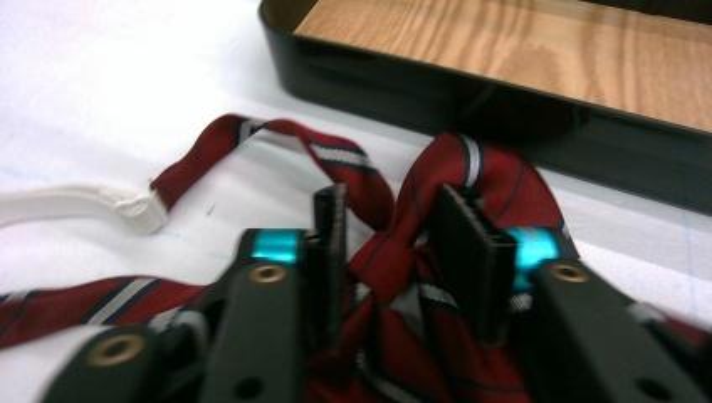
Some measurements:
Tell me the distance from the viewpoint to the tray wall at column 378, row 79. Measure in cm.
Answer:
12.3 cm
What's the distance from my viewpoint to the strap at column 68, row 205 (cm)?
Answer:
12.3 cm
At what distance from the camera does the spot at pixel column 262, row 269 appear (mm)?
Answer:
65 mm
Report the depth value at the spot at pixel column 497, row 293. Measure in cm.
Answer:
7.0 cm
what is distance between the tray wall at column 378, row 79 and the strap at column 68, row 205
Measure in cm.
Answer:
11.4 cm
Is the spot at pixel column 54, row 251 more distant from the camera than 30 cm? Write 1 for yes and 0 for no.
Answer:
0
